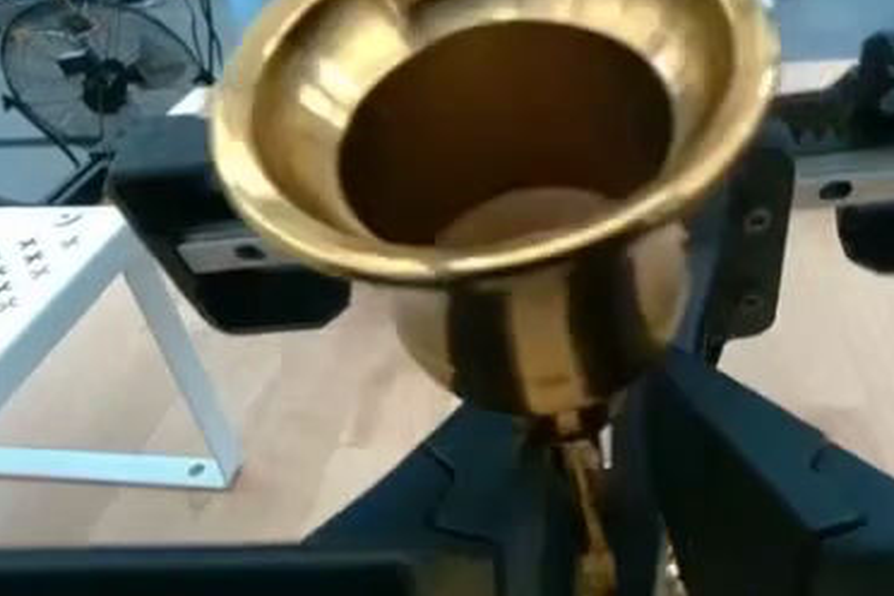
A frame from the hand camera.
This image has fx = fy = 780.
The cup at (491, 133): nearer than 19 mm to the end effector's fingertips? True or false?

False

